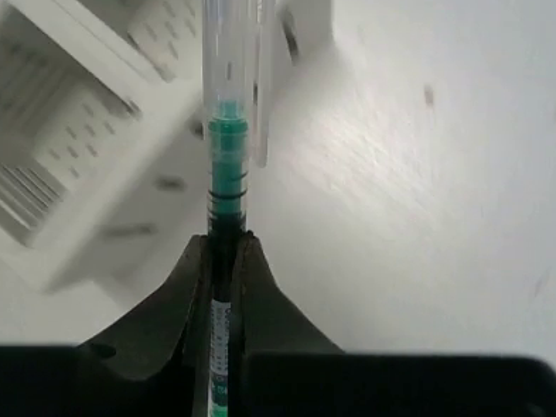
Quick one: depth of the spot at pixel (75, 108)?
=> 332 millimetres
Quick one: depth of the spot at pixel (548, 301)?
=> 330 millimetres
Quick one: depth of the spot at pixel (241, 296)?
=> 101 millimetres
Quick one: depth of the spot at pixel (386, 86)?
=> 340 millimetres
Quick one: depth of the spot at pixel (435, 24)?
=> 337 millimetres
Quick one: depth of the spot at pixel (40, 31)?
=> 252 millimetres
